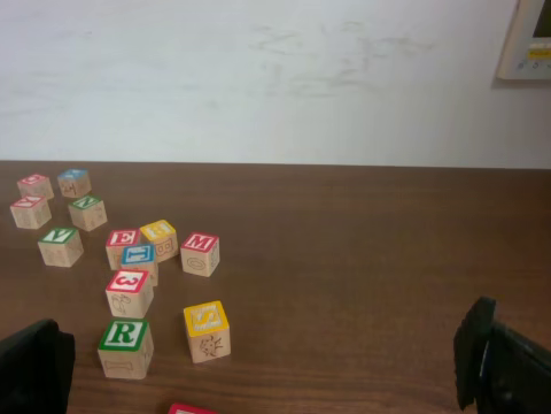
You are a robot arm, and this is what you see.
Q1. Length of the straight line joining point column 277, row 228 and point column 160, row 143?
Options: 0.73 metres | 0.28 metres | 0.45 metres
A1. 0.28 metres

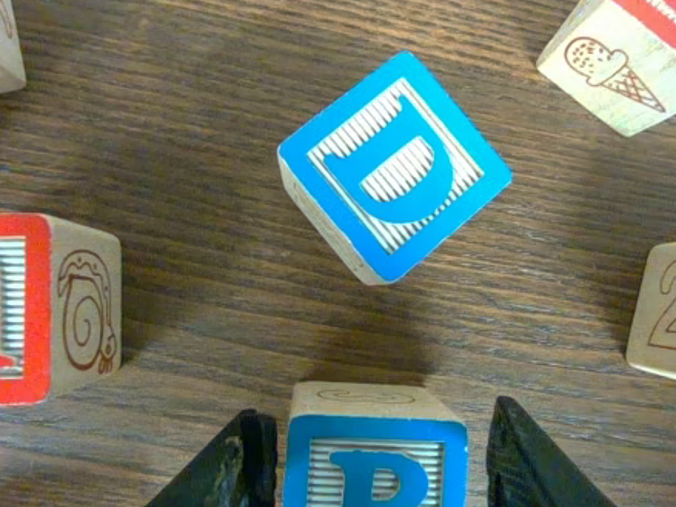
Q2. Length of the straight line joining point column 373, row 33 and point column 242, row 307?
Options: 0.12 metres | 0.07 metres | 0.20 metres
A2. 0.07 metres

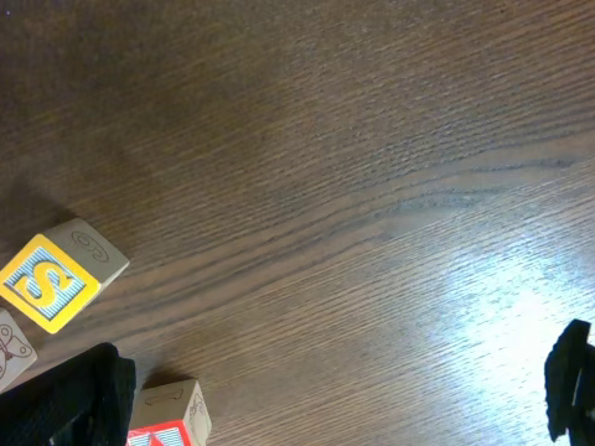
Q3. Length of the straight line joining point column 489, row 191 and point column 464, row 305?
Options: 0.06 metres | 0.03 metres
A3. 0.06 metres

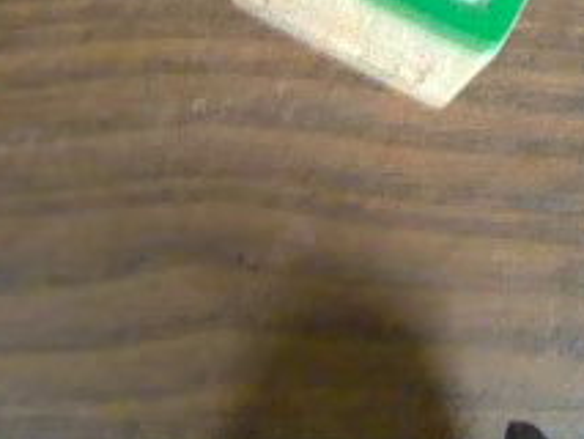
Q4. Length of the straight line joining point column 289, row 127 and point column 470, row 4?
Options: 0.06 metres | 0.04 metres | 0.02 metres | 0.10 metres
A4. 0.04 metres

